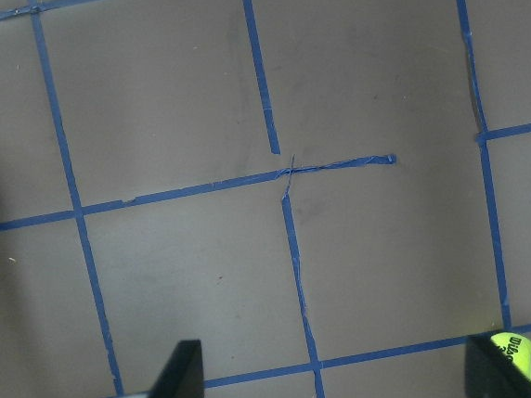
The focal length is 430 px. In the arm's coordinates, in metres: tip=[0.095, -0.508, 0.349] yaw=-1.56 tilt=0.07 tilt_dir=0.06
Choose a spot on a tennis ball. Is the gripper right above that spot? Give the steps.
Tennis ball: pixel (518, 349)
Where the gripper would land: (313, 232)
Error right in the image ≈ 0.224 m
Error up in the image ≈ -0.131 m
Image right, in the arm's axes = (cos(yaw), sin(yaw)) = (cos(-1.56), sin(-1.56)) = (0.011, -1.000)
Image up, in the arm's axes = (-sin(yaw), cos(yaw)) = (1.000, 0.011)
Move = error right × image right + error up × image up = 0.224 × (0.011, -1.000) + (-0.131) × (1.000, 0.011) = (-0.129, -0.225) m
Goal = tip + move = (0.095, -0.508) + (-0.129, -0.225) = (-0.034, -0.733) m
Length of the move = √((-0.129)² + (-0.225)²) = 0.259 m
Lined up (within 0.02 m)? 0.259 ≥ 0.02, so no
